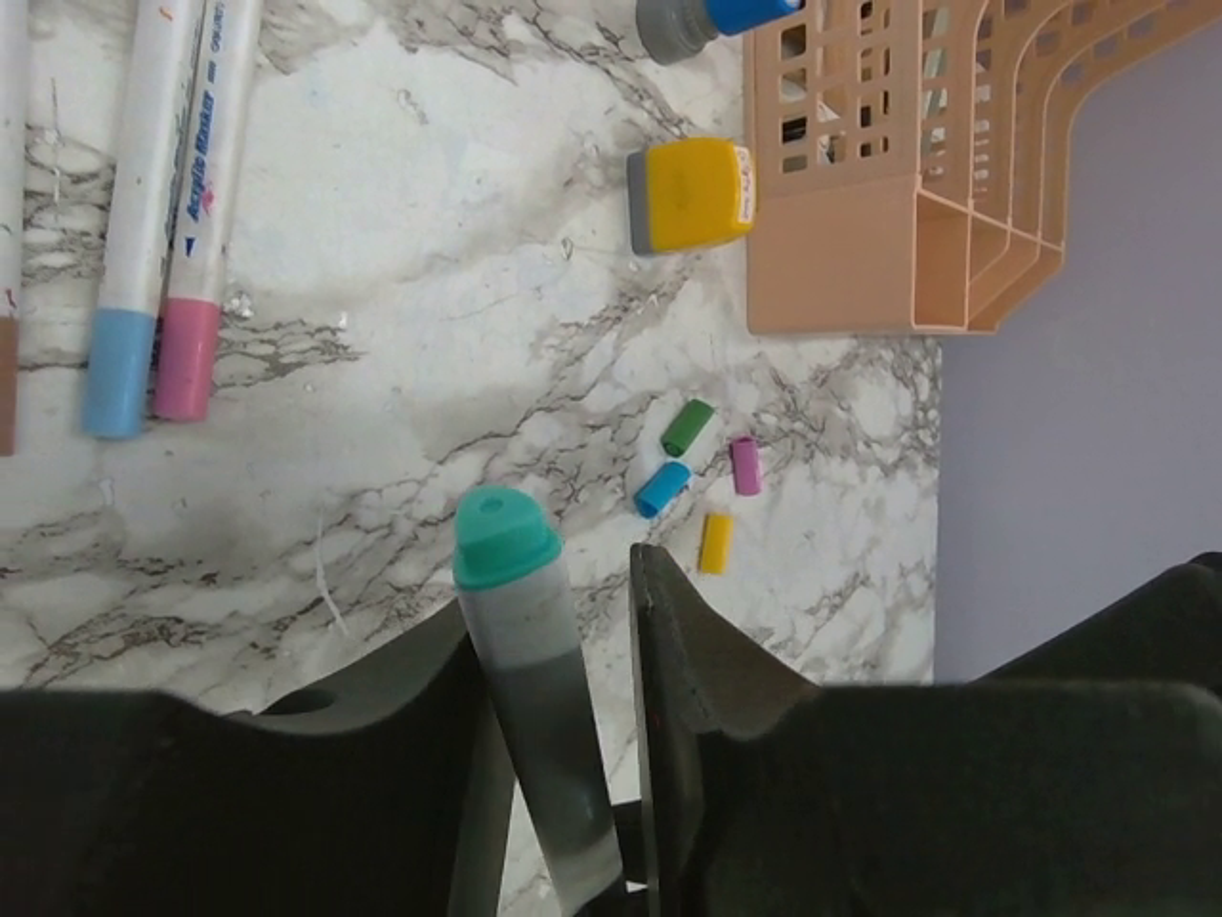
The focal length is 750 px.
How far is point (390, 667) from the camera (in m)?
0.086
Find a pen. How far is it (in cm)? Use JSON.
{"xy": [222, 163], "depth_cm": 18.9}
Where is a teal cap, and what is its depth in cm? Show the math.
Location: (506, 539)
Endpoints: (457, 537), (558, 537)
Size in pixels = 558 - 457 = 101 px
True size ≈ 1.2 cm
Distance from the camera = focal length * true size / size in pixels = 750 * 1.2 / 101 = 8.9 cm
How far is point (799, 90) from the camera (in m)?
0.376
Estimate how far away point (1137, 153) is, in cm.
56.0
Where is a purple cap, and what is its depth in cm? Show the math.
Location: (745, 453)
Endpoints: (742, 436), (750, 495)
Size in pixels = sqrt((750 - 742)^2 + (495 - 436)^2) = 60 px
True size ≈ 3.2 cm
Distance from the camera = focal length * true size / size in pixels = 750 * 3.2 / 60 = 40.0 cm
